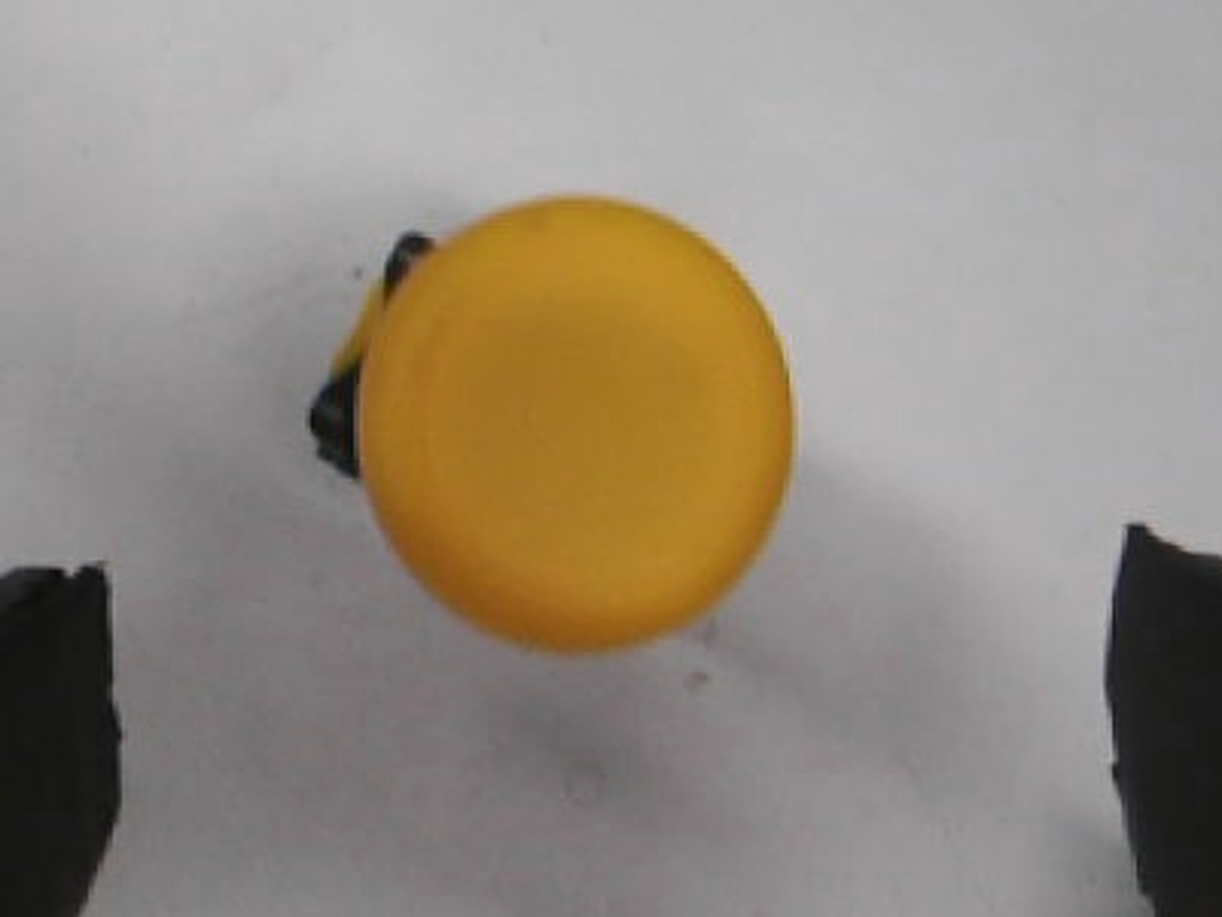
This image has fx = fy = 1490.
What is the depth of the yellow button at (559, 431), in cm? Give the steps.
Physical span: about 3.9 cm
Edge pixels: (463, 615), (672, 219)
Apparent span = sqrt((672 - 463)^2 + (615 - 219)^2) = 448 px
Distance from the camera = focal length * physical span / apparent span = 1490 * 3.9 / 448 = 13.0 cm
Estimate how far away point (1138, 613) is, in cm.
10.5
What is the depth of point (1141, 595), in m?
0.105
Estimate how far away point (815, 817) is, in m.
0.207
